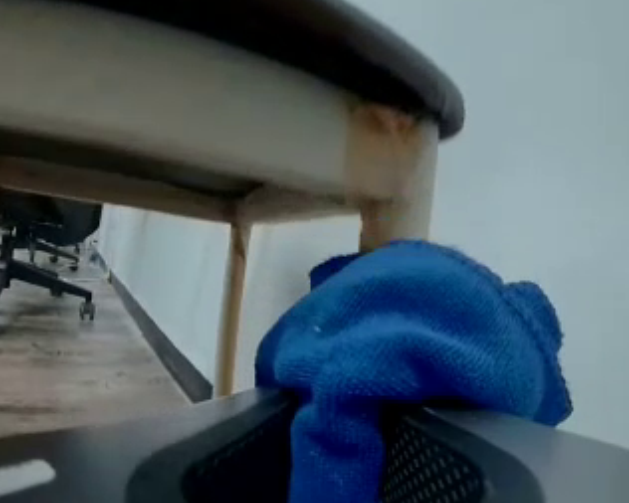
the chair leg located at x=391, y=185/the point at x=104, y=36 closer to camera: the point at x=104, y=36
the point at x=488, y=4/the blue cloth located at x=403, y=338 closer to camera: the blue cloth located at x=403, y=338
the point at x=514, y=201/the point at x=456, y=235 closer to camera: the point at x=514, y=201
the point at x=154, y=189/the point at x=460, y=388 closer to camera: the point at x=460, y=388
